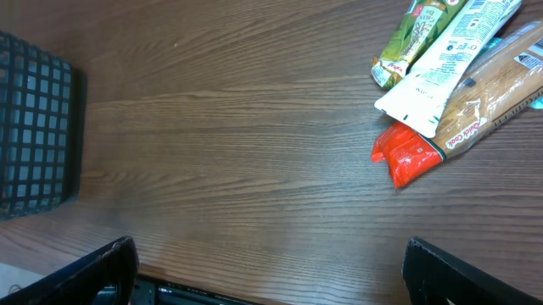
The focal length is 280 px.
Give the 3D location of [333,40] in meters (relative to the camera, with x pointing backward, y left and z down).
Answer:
(-0.435, -0.101, -0.176)

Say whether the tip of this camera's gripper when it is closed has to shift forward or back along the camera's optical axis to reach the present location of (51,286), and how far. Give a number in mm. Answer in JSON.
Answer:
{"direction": "back", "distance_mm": 34}

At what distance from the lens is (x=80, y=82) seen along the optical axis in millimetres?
654

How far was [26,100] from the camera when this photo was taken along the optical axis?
1.777 ft

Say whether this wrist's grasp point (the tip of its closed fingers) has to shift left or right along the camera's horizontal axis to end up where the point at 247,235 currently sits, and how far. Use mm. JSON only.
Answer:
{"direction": "left", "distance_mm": 37}

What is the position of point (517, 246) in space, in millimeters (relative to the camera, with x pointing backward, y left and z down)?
(-325, -296, 113)

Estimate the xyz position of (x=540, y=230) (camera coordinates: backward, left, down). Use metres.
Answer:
(-0.318, -0.316, 0.093)

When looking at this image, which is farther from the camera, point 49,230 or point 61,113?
point 49,230

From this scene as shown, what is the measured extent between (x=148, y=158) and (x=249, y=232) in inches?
10.74

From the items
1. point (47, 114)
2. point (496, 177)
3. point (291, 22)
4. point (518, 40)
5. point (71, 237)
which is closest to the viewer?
point (518, 40)

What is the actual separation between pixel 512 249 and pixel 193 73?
0.559 meters

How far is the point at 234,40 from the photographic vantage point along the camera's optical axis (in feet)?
1.672

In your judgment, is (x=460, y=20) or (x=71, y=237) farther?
(x=71, y=237)

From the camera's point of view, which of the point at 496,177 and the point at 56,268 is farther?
the point at 56,268

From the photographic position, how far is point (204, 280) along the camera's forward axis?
1.627 feet

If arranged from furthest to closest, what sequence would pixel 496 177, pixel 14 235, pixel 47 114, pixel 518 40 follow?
1. pixel 14 235
2. pixel 47 114
3. pixel 496 177
4. pixel 518 40

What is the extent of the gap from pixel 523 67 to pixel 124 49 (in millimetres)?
706

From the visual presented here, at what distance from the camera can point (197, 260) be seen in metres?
0.506

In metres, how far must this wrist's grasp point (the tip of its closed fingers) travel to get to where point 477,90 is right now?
0.332

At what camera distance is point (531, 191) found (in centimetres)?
32.3

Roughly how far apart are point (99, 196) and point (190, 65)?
367 millimetres

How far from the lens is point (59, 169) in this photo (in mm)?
604

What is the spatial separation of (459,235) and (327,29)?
351mm

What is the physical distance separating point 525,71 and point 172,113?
1.754 ft

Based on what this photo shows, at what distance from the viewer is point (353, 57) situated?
420 mm

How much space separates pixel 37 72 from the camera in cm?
56.1

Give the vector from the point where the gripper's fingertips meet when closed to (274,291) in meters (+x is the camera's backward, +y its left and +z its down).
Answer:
(-0.347, -0.009, 0.192)
